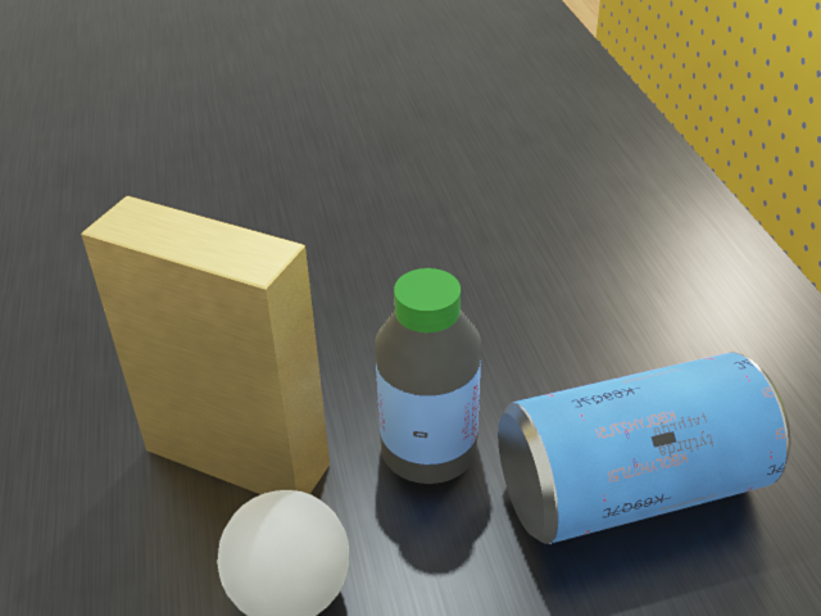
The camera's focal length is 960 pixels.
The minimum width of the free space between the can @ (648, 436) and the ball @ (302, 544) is 0.084 m.
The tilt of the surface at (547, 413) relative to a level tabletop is 8 deg.
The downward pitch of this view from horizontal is 41 deg.
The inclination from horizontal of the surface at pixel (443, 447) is 90 deg.
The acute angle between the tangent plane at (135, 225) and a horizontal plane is 0 deg.
